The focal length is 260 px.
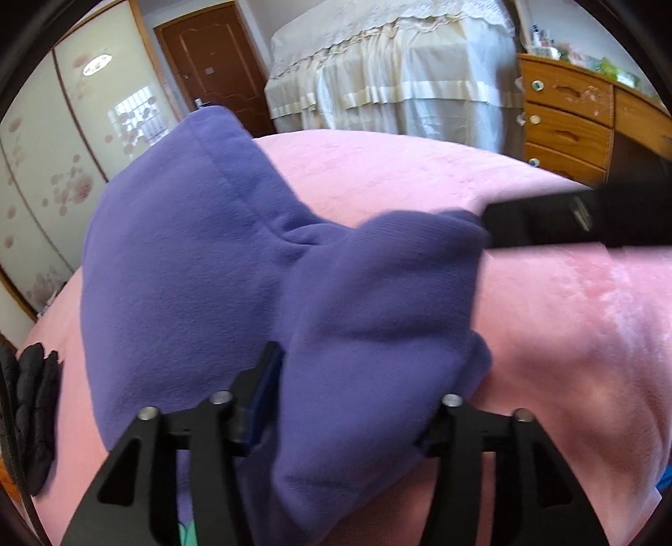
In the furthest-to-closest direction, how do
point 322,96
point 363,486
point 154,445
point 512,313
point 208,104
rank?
point 208,104, point 322,96, point 512,313, point 363,486, point 154,445

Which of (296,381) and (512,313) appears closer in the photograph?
(296,381)

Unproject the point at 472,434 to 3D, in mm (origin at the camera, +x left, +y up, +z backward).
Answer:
(-41, -44, -59)

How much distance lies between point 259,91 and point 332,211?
2.569 metres

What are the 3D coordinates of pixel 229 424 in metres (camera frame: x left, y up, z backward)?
(0.034, -0.044, -0.069)

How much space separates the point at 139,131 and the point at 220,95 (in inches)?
38.39

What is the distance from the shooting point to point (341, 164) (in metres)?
0.358

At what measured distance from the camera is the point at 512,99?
555 mm

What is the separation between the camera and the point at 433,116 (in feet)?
2.356

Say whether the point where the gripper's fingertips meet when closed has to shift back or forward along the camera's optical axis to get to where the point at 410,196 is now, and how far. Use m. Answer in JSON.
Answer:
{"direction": "forward", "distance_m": 0.120}

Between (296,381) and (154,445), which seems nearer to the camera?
(154,445)

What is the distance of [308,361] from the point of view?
9.2 cm

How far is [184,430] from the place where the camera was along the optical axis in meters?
0.063

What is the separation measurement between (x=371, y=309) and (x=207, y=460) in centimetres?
6.8

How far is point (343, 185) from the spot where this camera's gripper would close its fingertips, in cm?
23.7

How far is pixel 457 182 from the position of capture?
250mm

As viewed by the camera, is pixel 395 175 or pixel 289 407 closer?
pixel 289 407

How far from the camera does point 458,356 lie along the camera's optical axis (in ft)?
0.262

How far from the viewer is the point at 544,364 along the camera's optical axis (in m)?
0.112

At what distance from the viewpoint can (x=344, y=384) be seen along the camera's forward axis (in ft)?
0.264

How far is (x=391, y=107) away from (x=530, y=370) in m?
0.997

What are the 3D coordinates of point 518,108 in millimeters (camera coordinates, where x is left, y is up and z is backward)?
(-646, 624, -571)

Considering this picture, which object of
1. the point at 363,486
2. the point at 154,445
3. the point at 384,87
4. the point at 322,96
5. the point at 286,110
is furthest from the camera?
the point at 286,110

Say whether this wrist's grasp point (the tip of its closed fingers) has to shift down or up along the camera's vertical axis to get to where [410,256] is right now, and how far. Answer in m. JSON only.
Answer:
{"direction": "up", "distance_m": 0.044}

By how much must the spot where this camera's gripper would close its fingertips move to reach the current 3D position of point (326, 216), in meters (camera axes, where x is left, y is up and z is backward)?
(0.009, 0.107, -0.135)

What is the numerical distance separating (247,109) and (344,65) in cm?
165.2

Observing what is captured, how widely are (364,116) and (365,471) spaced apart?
1.132 metres
